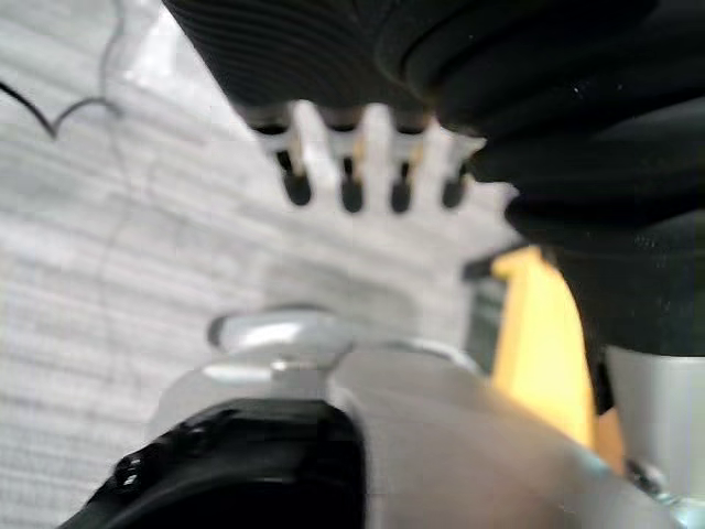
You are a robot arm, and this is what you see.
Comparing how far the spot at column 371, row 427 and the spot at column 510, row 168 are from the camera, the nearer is the spot at column 510, row 168.
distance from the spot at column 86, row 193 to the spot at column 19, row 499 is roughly 38.6 centimetres
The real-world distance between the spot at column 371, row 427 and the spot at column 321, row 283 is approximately 46.1 centimetres.
